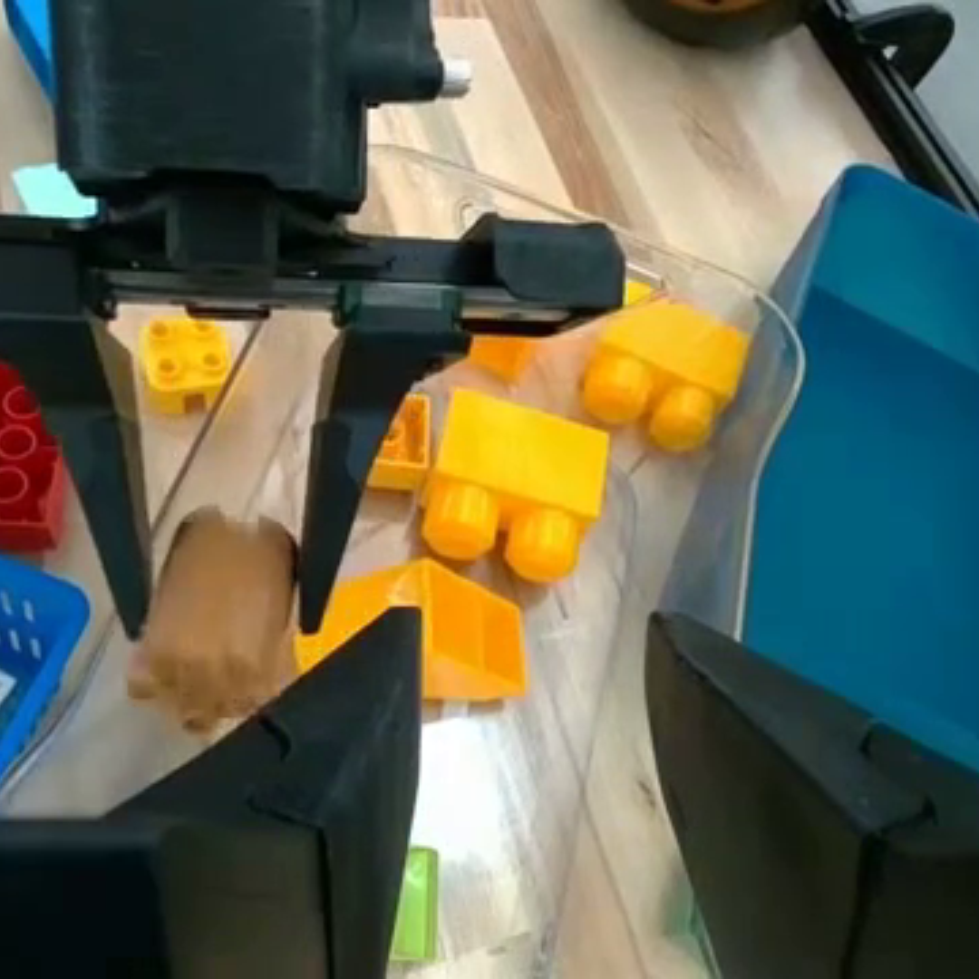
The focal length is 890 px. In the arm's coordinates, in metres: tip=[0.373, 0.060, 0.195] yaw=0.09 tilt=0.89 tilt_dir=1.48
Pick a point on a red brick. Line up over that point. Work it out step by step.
Red brick: at (6, 447)
Going straight down, the gripper lands at: (350, 859)
Gap right in the image ≈ -0.129 m
Gap up in the image ≈ 0.125 m
Image right, in the arm's axes = (cos(yaw), sin(yaw)) = (cos(0.09), sin(0.09)) = (0.996, 0.090)
Image up, in the arm's axes = (-sin(yaw), cos(yaw)) = (-0.090, 0.996)
Move = gap right × image right + gap up × image up = -0.129 × (0.996, 0.090) + 0.125 × (-0.090, 0.996) = (-0.140, 0.113) m
Goal = tip + move = (0.373, 0.060) + (-0.140, 0.113) = (0.233, 0.173) m
Distance to move = √((-0.140)² + 0.113²) = 0.180 m
Lined up to begin with (within 0.02 m)? 0.180 ≥ 0.02, so no
